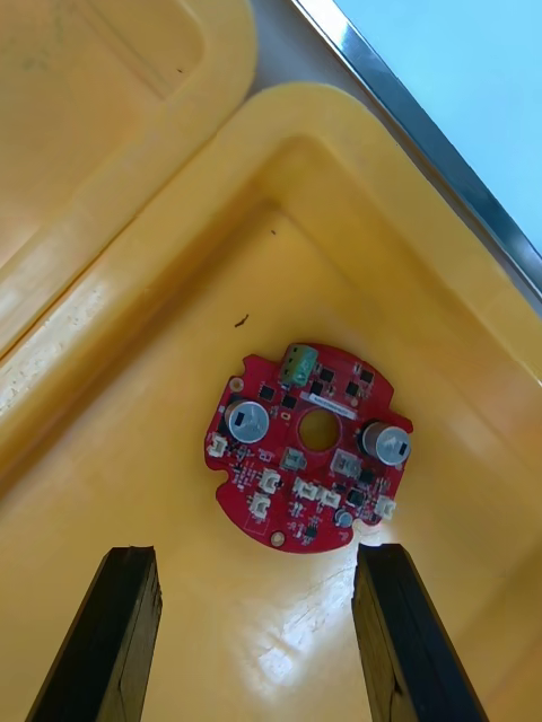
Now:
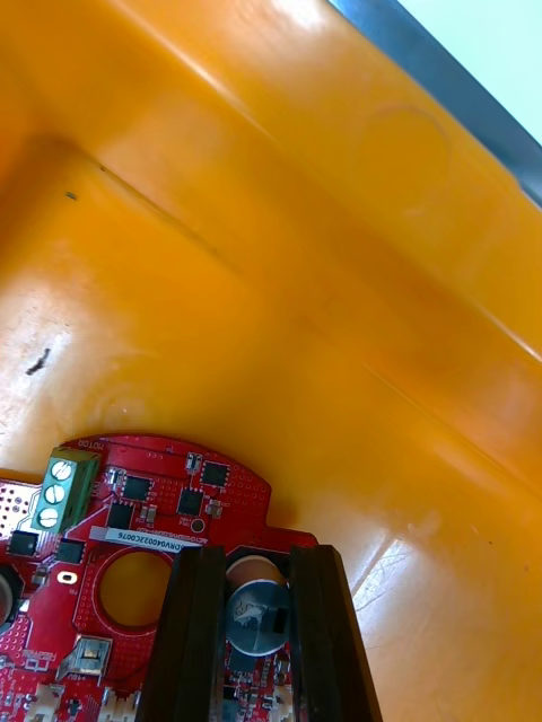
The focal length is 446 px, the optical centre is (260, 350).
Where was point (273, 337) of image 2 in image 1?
[368, 326]
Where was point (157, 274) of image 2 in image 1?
[311, 281]
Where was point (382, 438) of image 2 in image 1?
[419, 394]
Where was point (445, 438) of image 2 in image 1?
[456, 400]
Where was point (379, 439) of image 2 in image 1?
[418, 394]
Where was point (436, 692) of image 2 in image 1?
[427, 552]
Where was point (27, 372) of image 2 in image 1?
[234, 325]
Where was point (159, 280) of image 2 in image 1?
[312, 285]
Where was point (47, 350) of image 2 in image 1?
[246, 315]
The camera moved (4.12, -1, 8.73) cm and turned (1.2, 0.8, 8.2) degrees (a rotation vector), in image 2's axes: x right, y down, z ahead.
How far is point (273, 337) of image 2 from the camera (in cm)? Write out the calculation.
In image 1: (368, 326)
Lens distortion: small
Corrected for the turn = (368, 326) rotated by (-1.2, -0.8, -8.2) degrees = (357, 321)
Shift in x = 357 − 273 = 84 px
Pixels from centre = 357 − 260 = 97 px
Depth = (focal length × move right − pixels from centre × move ahead) / shift = (446 × 4.12 − 97 × 8.73) / 84 = (1837.52 − 846.81) / 84 = 990.71 / 84 = 11.8 cm
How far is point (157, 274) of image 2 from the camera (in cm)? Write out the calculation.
In image 1: (311, 281)
Lens distortion: small
Corrected for the turn = (311, 281) rotated by (-1.2, -0.8, -8.2) degrees = (295, 285)
Shift in x = 295 − 157 = 138 px
Pixels from centre = 295 − 260 = 35 px
Depth = (focal length × move right − pixels from centre × move ahead) / shift = (446 × 4.12 − 35 × 8.73) / 138 = (1837.52 − 305.55) / 138 = 1531.97 / 138 = 11.1 cm
